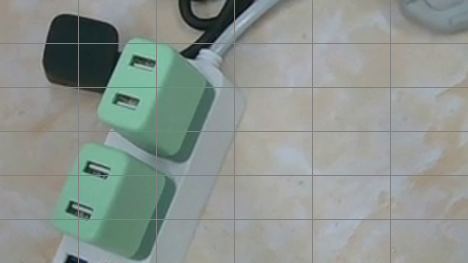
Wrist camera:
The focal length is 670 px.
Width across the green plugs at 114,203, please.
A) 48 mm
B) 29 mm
A
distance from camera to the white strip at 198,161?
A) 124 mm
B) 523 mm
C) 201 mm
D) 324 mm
D
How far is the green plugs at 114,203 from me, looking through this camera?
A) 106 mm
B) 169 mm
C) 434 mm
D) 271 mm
D
